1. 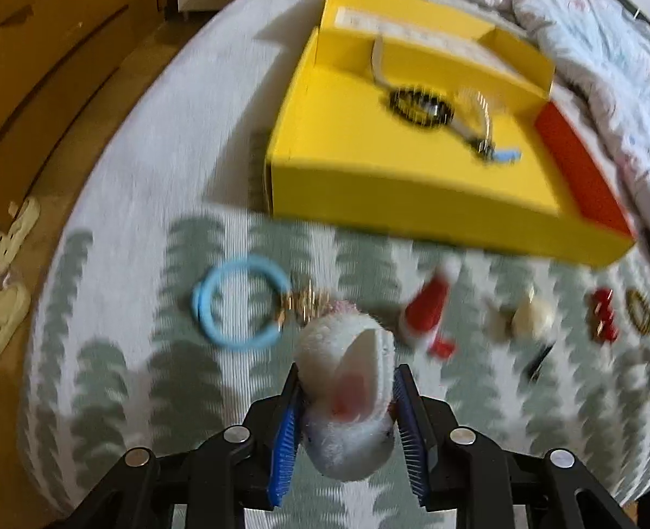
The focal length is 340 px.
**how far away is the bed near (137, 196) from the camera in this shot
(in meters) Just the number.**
0.245

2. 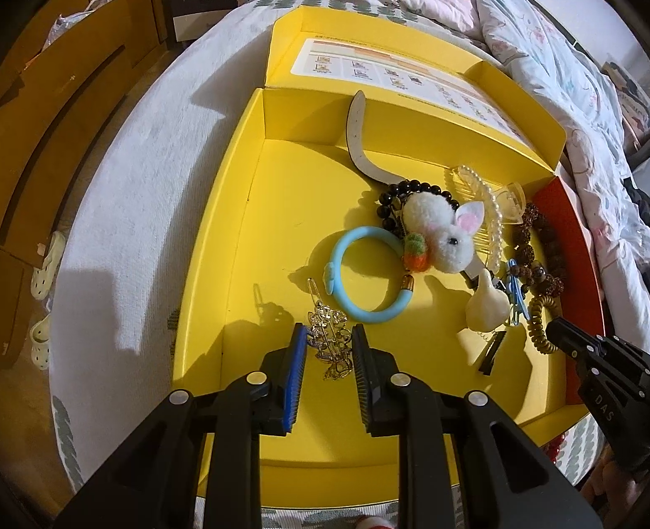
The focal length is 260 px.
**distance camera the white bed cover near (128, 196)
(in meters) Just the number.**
0.162

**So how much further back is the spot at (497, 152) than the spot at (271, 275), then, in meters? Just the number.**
0.032

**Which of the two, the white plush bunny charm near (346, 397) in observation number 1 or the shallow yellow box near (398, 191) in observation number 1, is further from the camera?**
shallow yellow box

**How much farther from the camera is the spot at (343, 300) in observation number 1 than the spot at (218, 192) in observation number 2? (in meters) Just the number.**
0.108

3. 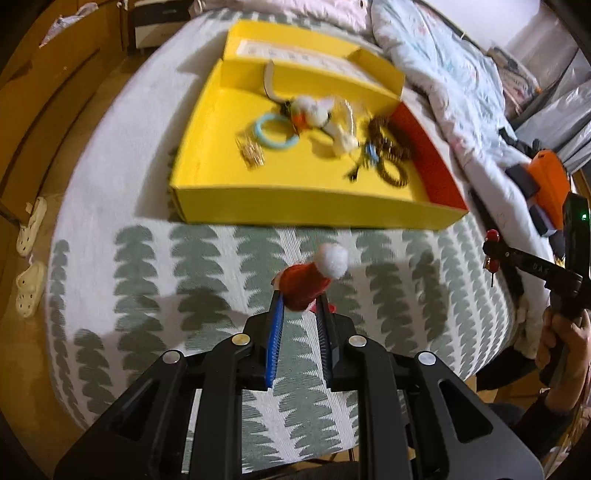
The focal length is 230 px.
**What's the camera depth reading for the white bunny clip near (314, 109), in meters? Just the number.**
0.247

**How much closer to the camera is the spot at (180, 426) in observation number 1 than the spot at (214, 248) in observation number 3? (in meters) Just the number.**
0.038

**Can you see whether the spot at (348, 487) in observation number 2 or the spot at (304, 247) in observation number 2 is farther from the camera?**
spot at (304, 247) in observation number 2

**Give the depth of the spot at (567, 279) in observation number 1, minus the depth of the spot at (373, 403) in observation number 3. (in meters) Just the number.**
0.204

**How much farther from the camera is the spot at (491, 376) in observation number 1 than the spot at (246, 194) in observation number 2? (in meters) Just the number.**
0.040

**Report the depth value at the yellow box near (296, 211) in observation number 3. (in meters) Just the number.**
0.202

